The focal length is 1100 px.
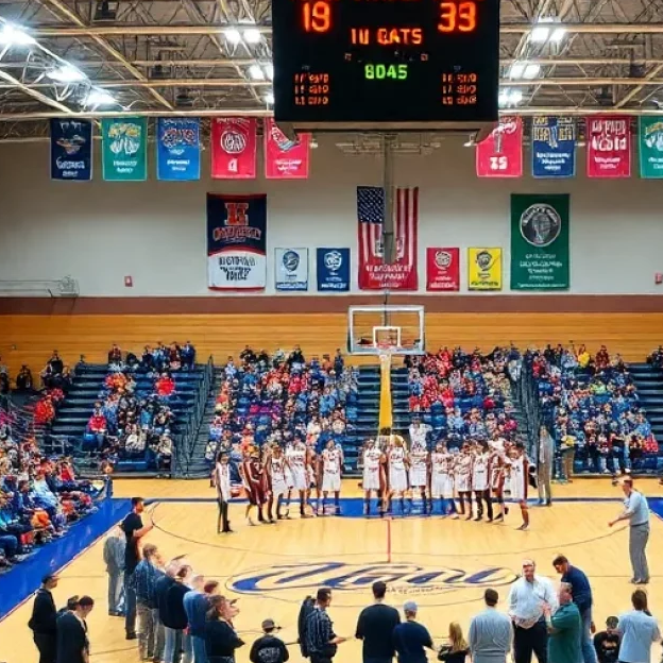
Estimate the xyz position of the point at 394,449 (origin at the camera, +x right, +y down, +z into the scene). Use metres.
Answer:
(1.37, 2.56, 23.69)

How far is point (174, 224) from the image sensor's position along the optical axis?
34900mm

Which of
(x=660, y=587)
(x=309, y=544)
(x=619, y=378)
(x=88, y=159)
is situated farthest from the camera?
(x=619, y=378)

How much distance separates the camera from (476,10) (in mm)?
9190

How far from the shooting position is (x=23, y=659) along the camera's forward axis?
13950 mm

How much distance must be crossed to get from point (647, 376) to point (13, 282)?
65.9 ft

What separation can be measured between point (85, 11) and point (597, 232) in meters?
17.5

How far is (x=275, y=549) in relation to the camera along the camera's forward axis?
777 inches

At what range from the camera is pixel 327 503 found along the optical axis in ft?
81.0

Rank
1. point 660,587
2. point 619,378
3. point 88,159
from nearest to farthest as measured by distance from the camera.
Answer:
point 660,587 → point 88,159 → point 619,378

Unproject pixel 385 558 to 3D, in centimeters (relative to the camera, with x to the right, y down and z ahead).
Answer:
(93, 391, 1890)

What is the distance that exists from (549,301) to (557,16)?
13364 mm

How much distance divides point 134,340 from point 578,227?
47.5 ft

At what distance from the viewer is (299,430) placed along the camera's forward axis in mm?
28226

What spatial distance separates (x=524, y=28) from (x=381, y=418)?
1173 centimetres

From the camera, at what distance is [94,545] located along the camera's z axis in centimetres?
2067

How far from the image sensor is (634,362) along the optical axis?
34.0 m

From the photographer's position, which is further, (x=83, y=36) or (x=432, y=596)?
(x=83, y=36)

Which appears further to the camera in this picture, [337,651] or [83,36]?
[83,36]

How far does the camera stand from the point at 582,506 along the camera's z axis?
24.1 m

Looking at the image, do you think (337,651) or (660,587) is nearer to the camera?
(337,651)

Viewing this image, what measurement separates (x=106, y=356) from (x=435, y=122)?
89.6 feet

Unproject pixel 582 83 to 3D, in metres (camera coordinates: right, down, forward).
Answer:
(5.37, -5.30, 23.15)
